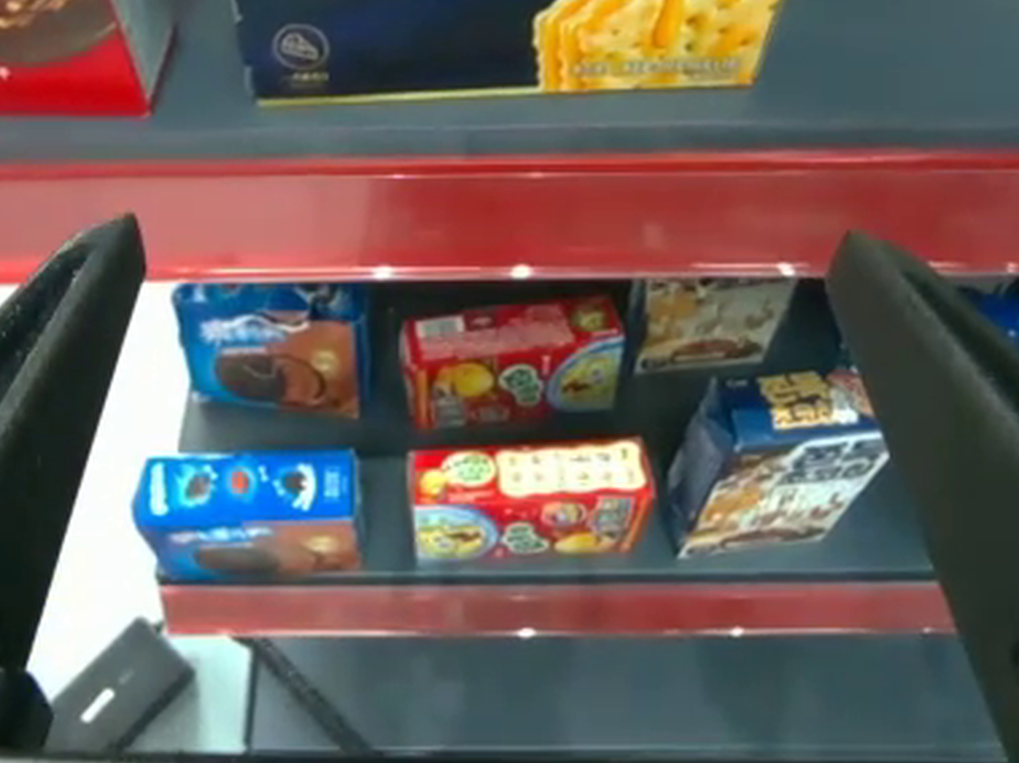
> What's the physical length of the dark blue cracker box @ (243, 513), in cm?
12.9 cm, roughly.
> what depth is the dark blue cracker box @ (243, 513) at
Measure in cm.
It's about 51.6 cm away.
